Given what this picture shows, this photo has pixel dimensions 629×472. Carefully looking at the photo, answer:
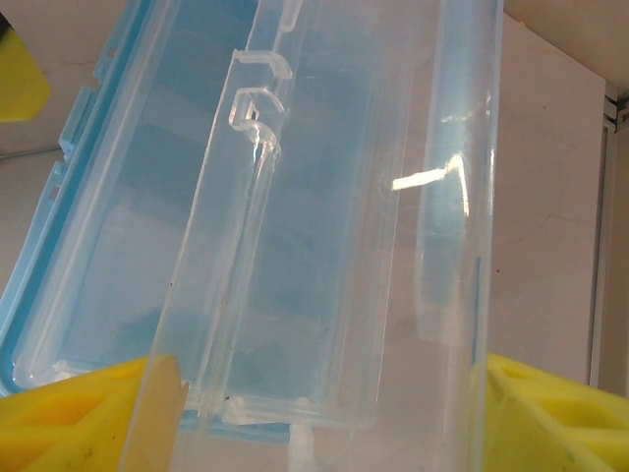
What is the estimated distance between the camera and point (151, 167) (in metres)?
0.245

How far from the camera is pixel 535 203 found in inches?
15.17

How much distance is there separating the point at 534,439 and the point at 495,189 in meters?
0.347

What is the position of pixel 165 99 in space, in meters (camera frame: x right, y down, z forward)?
(-0.101, -0.094, 0.264)

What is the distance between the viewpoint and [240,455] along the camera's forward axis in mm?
250

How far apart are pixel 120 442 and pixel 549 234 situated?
0.418m

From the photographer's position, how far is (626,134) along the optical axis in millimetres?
501

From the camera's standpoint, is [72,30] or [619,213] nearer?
[72,30]

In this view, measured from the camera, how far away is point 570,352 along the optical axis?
0.361 meters

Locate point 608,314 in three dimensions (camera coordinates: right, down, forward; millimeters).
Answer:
(321, 85, 414)

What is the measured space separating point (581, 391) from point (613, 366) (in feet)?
1.414

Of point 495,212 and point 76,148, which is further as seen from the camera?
point 495,212

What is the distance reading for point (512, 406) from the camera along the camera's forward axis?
0.224 feet

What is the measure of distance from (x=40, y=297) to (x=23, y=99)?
0.087m

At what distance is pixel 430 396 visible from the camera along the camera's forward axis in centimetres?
28.9

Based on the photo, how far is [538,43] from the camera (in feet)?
1.444

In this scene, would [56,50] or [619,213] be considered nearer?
[56,50]
